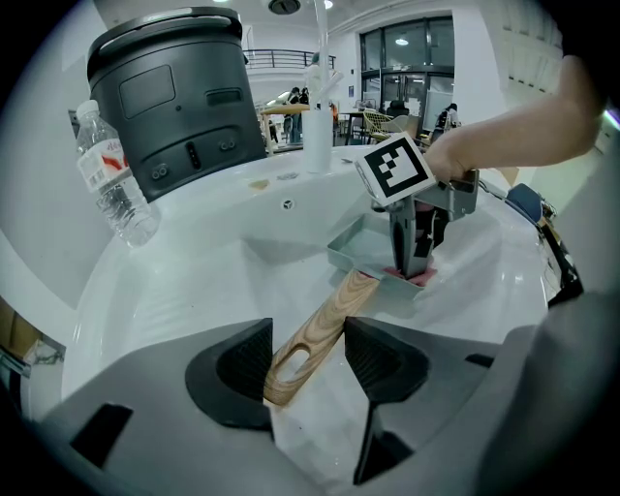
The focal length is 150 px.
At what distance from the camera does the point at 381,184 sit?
0.135 metres

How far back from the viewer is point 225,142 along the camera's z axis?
38.5 cm

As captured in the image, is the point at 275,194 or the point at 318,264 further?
the point at 318,264

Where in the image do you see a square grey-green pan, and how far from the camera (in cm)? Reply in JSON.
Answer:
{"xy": [360, 248], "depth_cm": 30.2}

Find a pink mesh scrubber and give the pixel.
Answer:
[418,277]

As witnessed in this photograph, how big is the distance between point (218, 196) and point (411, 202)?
283 millimetres

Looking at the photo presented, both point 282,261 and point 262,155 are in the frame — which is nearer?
point 282,261

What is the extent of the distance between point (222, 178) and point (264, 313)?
254mm

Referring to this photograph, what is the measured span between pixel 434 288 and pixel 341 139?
11.007 feet

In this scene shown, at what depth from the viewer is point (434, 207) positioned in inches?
5.58

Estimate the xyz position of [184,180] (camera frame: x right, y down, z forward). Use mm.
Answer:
(-393, -208, 350)

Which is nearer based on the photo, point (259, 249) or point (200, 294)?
point (200, 294)

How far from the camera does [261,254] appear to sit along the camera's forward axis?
26.1 centimetres

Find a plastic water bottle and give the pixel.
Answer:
[111, 184]

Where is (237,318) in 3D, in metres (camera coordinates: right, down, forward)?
(-0.071, 0.070, 0.126)

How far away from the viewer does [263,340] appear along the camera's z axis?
0.077 meters

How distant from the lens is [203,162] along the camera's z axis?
36.8 centimetres

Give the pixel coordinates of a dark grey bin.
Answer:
(179,88)

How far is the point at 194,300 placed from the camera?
0.138m

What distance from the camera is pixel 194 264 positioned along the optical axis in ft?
0.594

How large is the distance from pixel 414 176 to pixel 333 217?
0.200m
